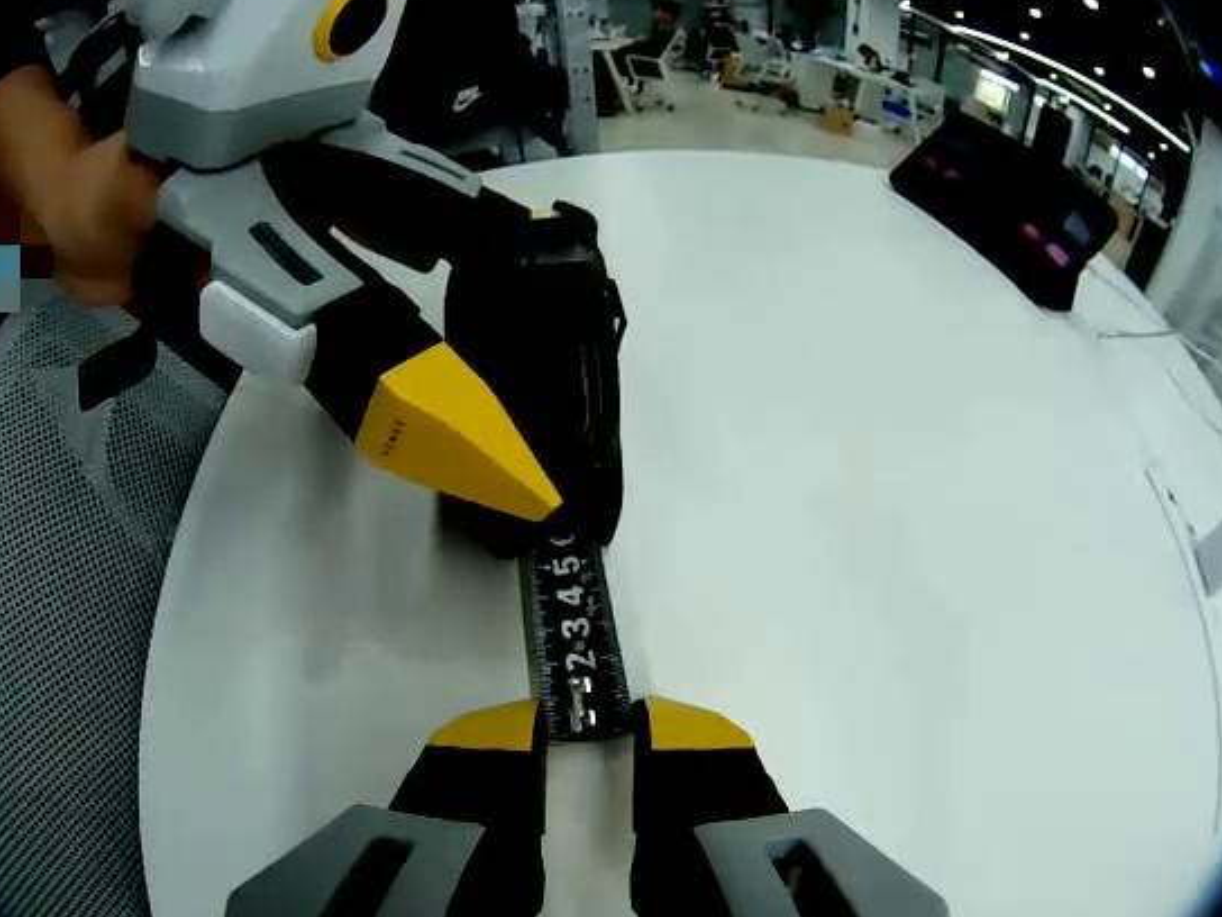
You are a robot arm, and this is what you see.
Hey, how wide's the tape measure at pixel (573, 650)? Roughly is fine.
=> 24 mm
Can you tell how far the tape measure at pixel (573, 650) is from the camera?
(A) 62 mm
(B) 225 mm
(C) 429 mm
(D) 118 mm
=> (D)
